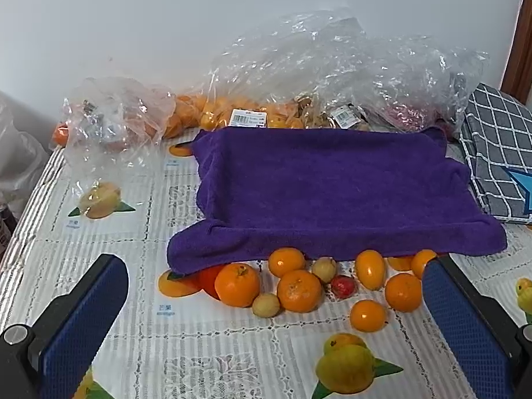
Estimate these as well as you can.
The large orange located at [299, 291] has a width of 4.3 centimeters.
